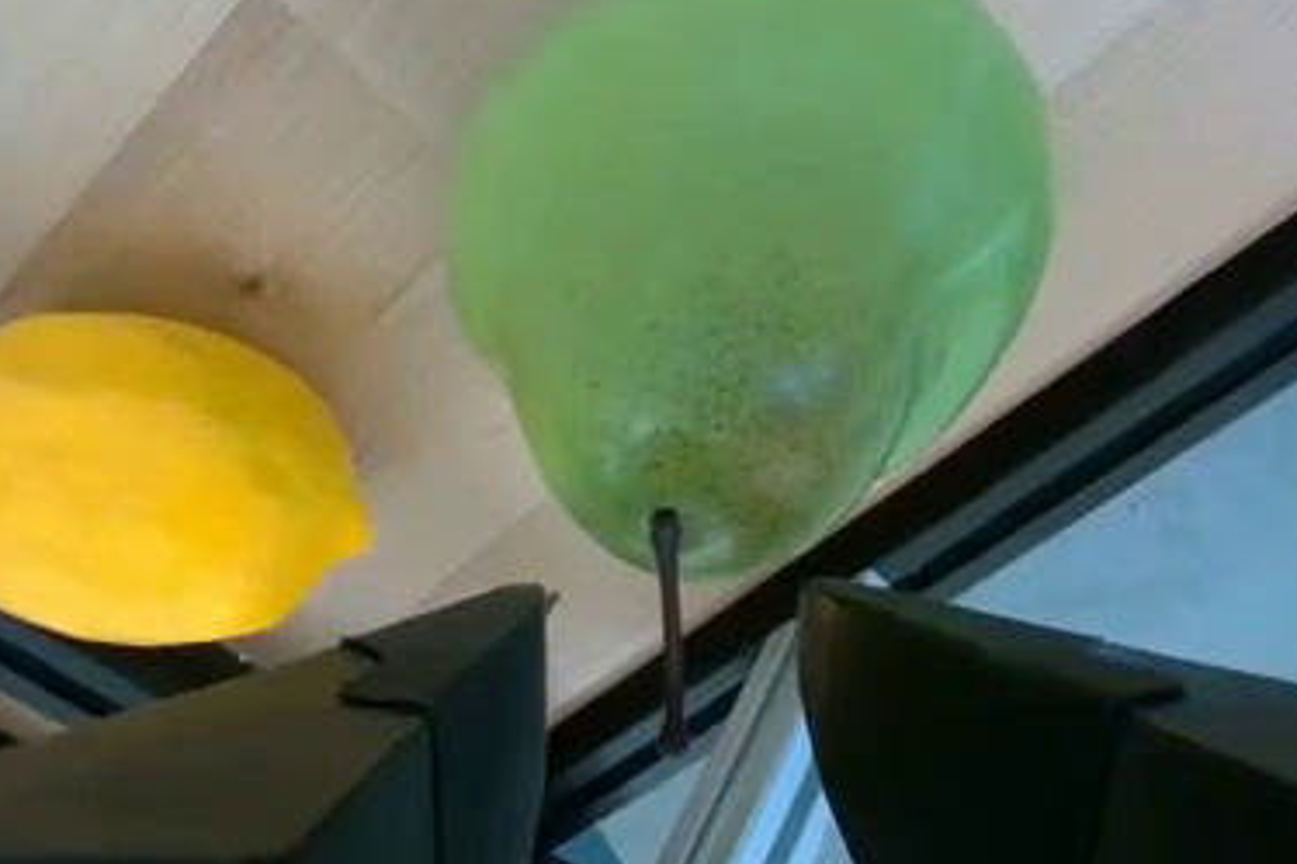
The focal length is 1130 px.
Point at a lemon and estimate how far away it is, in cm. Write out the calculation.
Pixel: (123, 452)
Edge pixels: (136, 317), (136, 643)
Size in the image = 643 - 317 = 326 px
Physical size ~ 4.8 cm
Depth = focal length * physical size / size in the image = 1130 * 4.8 / 326 = 16.6 cm
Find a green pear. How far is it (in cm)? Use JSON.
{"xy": [827, 296], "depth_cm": 11.2}
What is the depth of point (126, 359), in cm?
15.9
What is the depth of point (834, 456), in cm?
11.3
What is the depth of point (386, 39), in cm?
16.0
